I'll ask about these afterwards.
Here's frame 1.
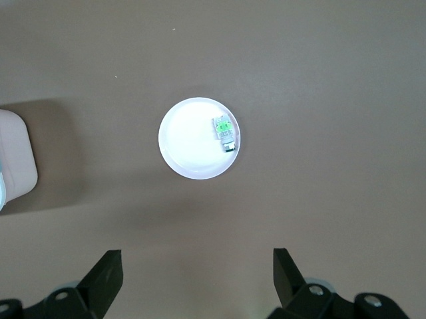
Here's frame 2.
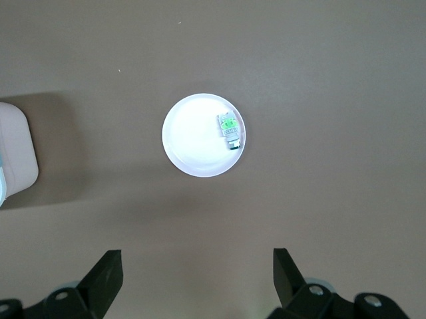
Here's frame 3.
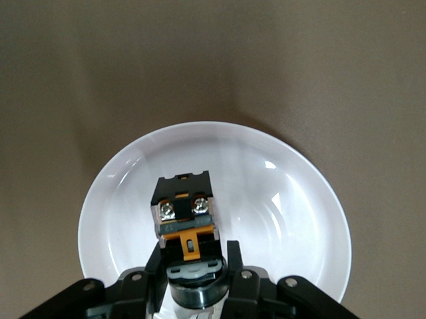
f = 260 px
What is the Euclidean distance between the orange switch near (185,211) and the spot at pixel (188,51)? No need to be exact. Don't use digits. eleven centimetres
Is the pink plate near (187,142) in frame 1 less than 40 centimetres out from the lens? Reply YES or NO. NO
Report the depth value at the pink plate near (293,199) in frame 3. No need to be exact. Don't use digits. seventeen centimetres
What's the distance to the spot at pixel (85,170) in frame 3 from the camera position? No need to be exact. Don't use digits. nineteen centimetres
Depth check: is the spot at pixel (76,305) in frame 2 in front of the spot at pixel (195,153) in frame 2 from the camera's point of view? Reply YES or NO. YES
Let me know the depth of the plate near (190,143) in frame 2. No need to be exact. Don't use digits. fifty-eight centimetres
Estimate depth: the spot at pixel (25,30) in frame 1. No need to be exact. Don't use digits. fifty-seven centimetres
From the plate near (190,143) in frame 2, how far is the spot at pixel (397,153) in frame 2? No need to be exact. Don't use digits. forty-seven centimetres
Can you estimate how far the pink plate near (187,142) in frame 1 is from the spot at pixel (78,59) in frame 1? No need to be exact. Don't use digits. thirty-one centimetres
